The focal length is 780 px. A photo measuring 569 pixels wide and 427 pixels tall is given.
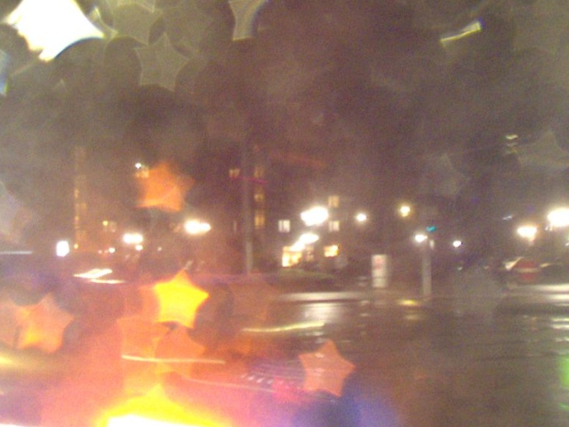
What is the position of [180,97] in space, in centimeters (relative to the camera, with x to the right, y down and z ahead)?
(-862, -932, 6405)

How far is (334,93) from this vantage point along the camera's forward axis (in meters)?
76.6

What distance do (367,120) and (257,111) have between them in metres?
9.61

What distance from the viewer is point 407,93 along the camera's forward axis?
230ft

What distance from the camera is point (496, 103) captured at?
58005 mm

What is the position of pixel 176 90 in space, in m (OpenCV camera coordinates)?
(-9.67, -10.67, 69.38)

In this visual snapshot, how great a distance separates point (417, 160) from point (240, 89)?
115 ft

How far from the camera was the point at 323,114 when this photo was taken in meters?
67.9

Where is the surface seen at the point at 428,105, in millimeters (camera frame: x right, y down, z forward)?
(12953, -9416, 71852)

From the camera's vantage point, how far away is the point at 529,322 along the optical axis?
2085cm

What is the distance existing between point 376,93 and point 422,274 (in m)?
29.8

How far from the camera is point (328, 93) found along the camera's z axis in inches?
3021

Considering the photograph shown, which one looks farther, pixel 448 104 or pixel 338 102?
pixel 338 102

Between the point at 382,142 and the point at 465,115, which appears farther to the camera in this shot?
the point at 382,142

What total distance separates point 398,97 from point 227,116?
610 inches

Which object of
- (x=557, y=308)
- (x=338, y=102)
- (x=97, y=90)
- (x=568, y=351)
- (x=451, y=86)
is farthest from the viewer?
(x=338, y=102)

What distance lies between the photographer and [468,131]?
2519 inches

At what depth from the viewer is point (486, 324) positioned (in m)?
21.2

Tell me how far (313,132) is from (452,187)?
41.8 feet

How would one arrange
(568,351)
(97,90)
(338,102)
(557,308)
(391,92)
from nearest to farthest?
(568,351), (557,308), (97,90), (391,92), (338,102)

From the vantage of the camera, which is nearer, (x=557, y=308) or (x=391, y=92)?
(x=557, y=308)

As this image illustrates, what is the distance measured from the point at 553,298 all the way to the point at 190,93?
47731 mm

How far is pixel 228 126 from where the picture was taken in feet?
219
